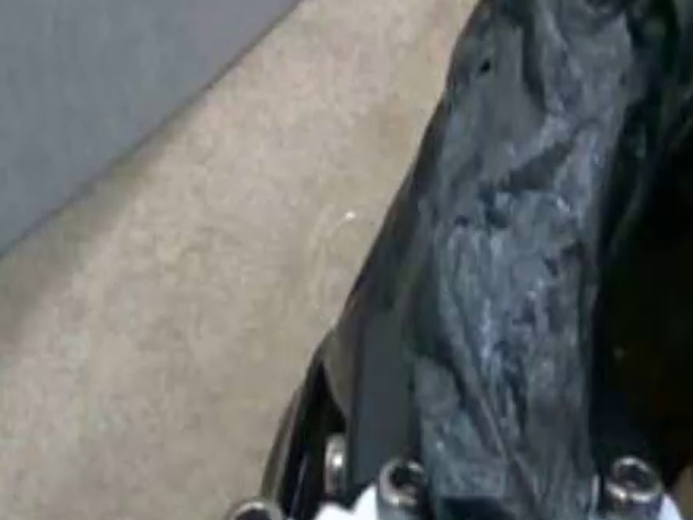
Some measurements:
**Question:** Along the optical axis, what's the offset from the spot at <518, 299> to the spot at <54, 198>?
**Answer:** 430 mm

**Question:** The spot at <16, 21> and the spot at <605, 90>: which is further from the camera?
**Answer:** the spot at <16, 21>

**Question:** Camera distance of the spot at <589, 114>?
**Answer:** 109 mm

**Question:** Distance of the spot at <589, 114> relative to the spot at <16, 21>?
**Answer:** 405 mm

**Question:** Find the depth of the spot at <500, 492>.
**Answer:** 90 mm

